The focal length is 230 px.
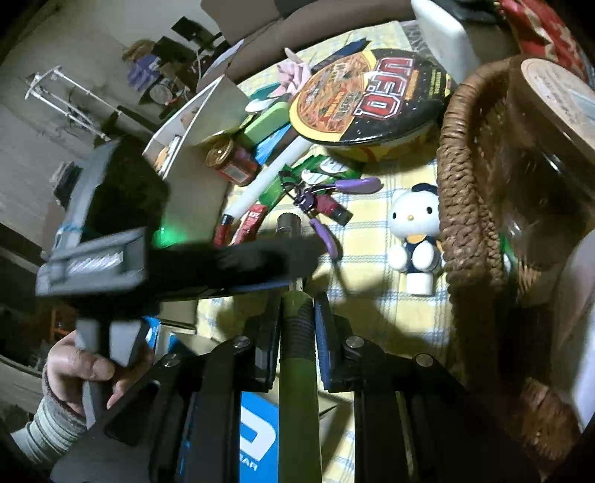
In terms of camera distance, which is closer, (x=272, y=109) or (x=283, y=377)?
(x=283, y=377)

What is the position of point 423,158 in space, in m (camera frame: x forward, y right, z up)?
(0.174, 0.114, 0.073)

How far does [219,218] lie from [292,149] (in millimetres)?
139

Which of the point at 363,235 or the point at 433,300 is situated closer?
the point at 433,300

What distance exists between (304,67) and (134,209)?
328 mm

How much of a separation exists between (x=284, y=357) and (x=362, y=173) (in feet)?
0.581

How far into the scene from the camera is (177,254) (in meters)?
0.076

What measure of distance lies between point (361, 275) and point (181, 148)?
10.54 inches

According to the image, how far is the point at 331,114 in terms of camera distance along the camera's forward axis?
7.30 inches

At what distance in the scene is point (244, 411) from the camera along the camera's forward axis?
120 mm

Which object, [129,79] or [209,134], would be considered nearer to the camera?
[209,134]

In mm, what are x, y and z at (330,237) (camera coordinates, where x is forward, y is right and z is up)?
(198, 30, 2)

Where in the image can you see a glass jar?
[550,123]

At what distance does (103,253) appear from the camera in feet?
0.197

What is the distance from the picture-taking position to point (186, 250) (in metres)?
0.081

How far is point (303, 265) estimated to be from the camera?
0.325 feet

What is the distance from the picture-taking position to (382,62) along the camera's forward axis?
178mm

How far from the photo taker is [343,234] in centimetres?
19.8
